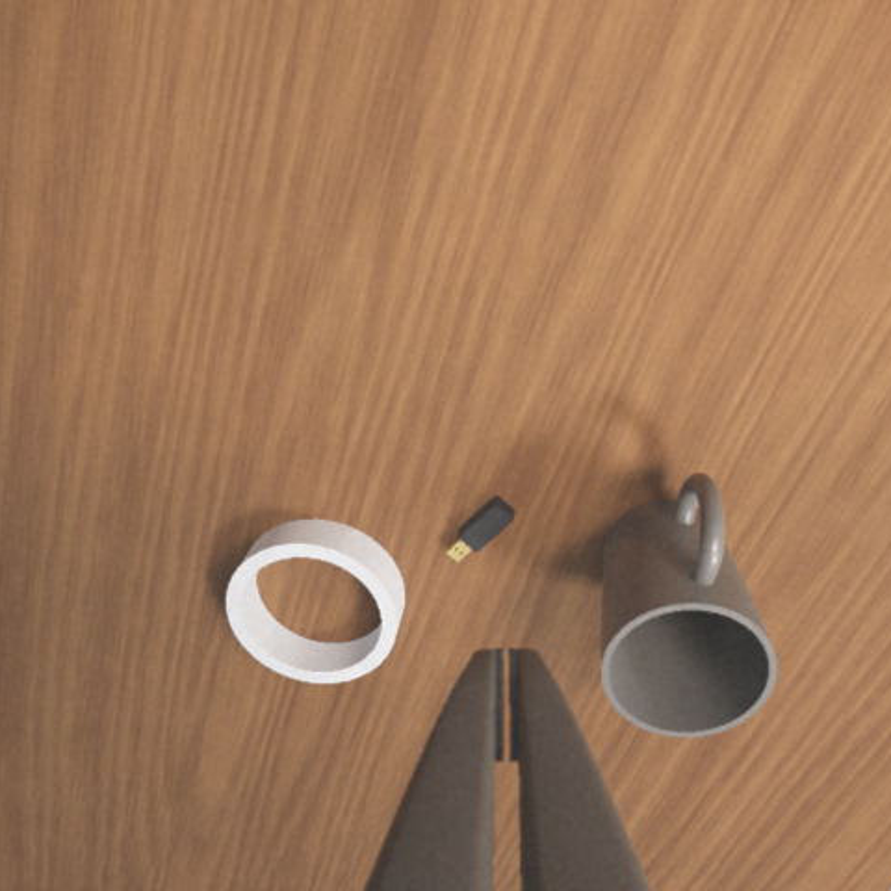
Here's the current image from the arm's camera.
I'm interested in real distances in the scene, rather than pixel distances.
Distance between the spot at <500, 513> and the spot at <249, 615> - 152 mm
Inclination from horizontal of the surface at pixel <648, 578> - 87°
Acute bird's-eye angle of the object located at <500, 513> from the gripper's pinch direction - 46°
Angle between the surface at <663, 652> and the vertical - 4°
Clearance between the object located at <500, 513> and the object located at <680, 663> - 49 mm
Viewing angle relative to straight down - 27°
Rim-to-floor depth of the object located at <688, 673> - 91 mm
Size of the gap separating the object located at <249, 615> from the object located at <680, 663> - 109 mm
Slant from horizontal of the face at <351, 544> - 90°
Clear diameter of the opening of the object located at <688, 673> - 66 mm
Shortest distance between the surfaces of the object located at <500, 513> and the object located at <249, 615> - 33 mm
